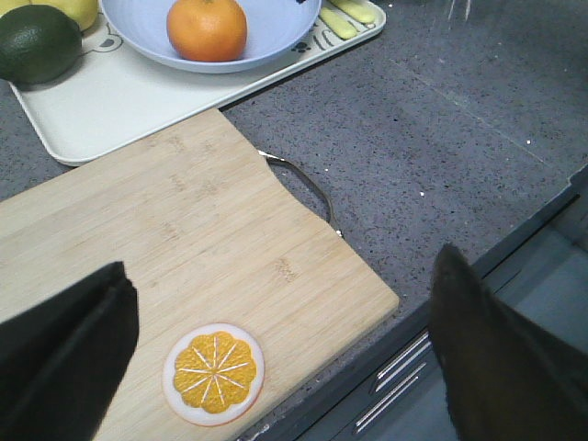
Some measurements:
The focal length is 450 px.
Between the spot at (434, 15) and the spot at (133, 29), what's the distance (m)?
about 0.340 meters
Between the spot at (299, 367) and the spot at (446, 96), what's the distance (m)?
about 0.300 meters
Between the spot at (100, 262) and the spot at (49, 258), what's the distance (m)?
about 0.036 meters
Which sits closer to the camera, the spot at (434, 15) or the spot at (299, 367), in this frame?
the spot at (299, 367)
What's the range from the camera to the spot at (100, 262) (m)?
about 0.311 meters
